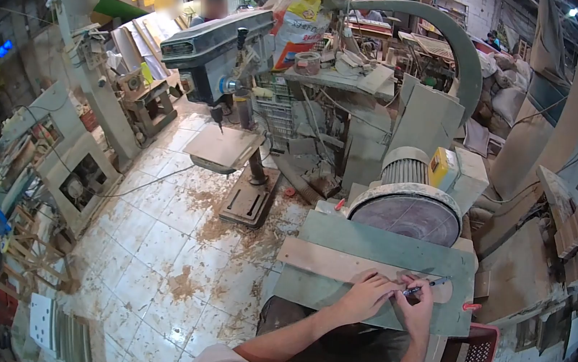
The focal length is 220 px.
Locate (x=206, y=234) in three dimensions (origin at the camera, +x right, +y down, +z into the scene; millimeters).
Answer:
(-471, 310, 1190)

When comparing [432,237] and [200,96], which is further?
[200,96]

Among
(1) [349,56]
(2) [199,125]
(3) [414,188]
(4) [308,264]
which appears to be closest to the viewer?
(3) [414,188]

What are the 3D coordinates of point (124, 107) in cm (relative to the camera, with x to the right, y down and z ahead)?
(-154.8, -70.2, 159.6)

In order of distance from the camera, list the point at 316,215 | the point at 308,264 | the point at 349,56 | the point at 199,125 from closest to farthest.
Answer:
the point at 308,264, the point at 316,215, the point at 349,56, the point at 199,125

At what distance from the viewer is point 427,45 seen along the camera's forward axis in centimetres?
100.6

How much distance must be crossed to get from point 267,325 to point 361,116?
1.038 meters

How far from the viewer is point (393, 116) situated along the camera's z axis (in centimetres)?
107.0

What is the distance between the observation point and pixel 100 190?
1326 mm

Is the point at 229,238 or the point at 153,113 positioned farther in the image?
the point at 153,113

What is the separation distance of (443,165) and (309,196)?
900mm

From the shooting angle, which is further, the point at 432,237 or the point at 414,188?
the point at 432,237

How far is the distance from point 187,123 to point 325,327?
2115mm

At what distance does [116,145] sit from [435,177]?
2135 millimetres

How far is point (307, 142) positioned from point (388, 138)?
55.7cm

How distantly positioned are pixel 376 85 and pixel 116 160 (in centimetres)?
224.3

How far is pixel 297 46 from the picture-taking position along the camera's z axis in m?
0.990

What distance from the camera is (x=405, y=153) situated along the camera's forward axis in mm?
591

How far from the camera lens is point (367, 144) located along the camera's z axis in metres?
1.142

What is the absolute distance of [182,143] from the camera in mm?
1770

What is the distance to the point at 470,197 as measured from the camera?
0.432 m

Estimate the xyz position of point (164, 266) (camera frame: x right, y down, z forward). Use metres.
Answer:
(-0.690, 0.477, 1.038)

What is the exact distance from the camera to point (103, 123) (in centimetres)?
142.5
